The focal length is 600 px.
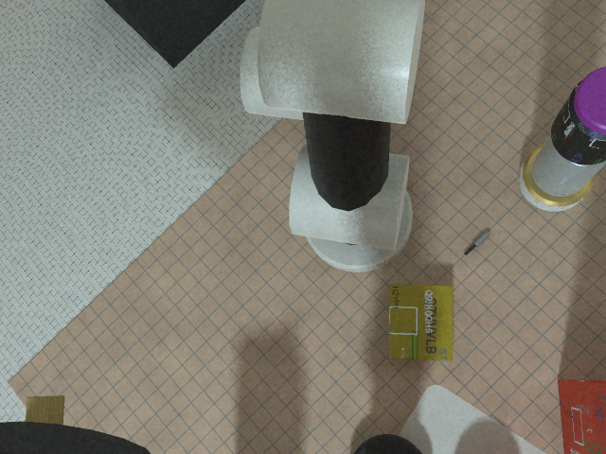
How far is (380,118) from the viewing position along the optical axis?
0.499m

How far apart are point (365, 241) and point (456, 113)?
269 millimetres

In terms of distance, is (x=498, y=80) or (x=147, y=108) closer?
(x=498, y=80)

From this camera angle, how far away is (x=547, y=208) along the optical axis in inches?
29.83

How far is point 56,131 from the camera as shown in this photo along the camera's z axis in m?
1.919

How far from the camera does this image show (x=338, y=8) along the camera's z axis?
0.455 m

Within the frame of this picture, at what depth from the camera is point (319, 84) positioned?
47.2cm

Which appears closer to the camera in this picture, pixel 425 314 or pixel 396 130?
pixel 425 314

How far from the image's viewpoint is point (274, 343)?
2.592 ft

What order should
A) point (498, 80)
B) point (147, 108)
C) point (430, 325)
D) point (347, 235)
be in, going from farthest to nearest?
point (147, 108) → point (498, 80) → point (430, 325) → point (347, 235)

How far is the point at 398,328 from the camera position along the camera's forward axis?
740 mm

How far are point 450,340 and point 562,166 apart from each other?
24.0 centimetres

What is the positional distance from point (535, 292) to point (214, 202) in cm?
44.3

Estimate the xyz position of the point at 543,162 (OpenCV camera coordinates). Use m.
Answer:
(0.276, -0.075, 0.690)

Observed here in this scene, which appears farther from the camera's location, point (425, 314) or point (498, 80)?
point (498, 80)

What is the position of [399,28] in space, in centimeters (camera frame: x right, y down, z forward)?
(7.1, -14.7, 44.3)

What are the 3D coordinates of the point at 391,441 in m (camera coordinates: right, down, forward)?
(0.104, 0.253, 0.707)

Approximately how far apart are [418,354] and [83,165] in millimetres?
1456

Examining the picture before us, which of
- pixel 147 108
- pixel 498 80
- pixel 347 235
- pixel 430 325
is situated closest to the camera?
pixel 347 235

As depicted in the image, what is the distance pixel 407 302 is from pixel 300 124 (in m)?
0.295

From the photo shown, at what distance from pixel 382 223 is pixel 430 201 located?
181mm

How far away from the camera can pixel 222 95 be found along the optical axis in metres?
1.853

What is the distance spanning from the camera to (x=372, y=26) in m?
0.447
